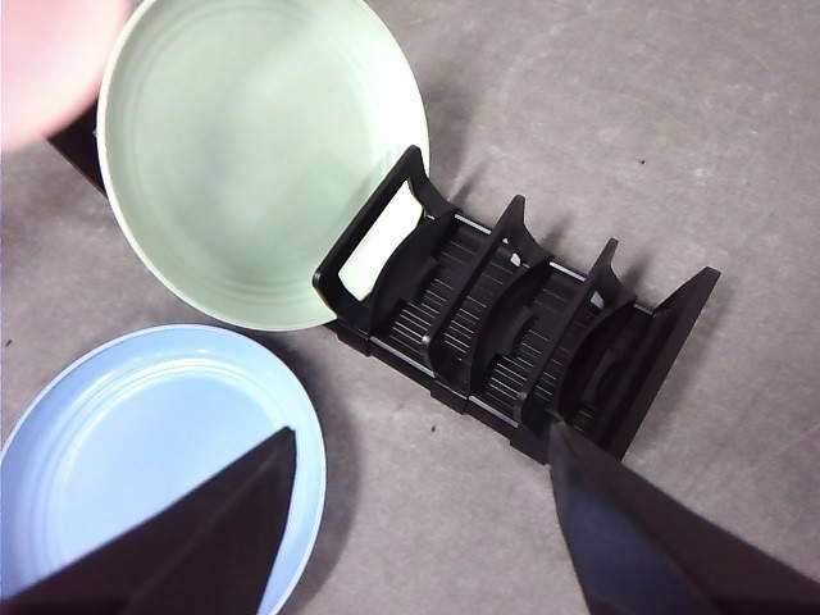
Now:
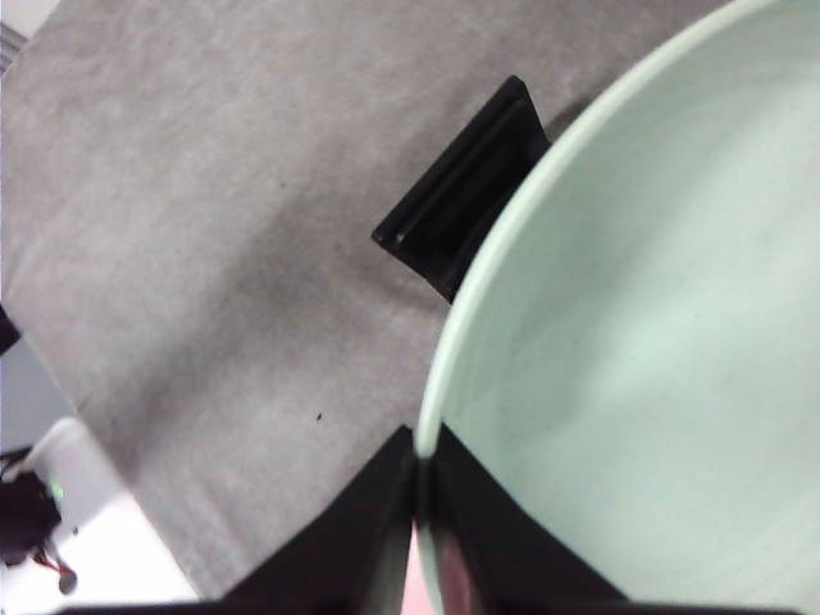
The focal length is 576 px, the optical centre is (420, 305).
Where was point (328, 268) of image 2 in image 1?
[25, 212]
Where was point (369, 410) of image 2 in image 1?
[64, 323]
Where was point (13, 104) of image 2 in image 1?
out of view
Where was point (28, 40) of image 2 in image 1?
out of view
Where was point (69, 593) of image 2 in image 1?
out of view
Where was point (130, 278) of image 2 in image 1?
out of view
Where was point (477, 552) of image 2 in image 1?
on the gripper
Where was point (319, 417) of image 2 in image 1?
[12, 341]
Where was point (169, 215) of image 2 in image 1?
out of view
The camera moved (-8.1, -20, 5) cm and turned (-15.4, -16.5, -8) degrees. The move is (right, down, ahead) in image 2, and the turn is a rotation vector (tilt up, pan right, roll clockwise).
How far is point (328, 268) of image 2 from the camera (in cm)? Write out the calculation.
In image 1: (25, 212)
Lens distortion: small
Without the rotation = (25, 212) rotated by (15.4, 16.5, 8) degrees = (236, 25)
Shift in y = 25 - 268 = -243 px
Pixels from centre = 25 - 305 = -280 px
Depth = (focal length * move down - pixels from centre * move ahead) / shift = (576 * (-20) - (-280) * 5) / (-243) = (-11520 - (-1400)) / (-243) = -10120 / (-243) = 41.6 cm
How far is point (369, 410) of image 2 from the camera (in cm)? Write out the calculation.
In image 1: (64, 323)
Lens distortion: small
Without the rotation = (64, 323) rotated by (15.4, 16.5, 8) degrees = (266, 137)
Shift in y = 137 - 410 = -273 px
Pixels from centre = 137 - 305 = -168 px
Depth = (focal length * move down - pixels from centre * move ahead) / shift = (576 * (-20) - (-168) * 5) / (-273) = (-11520 - (-840)) / (-273) = -10680 / (-273) = 39.1 cm
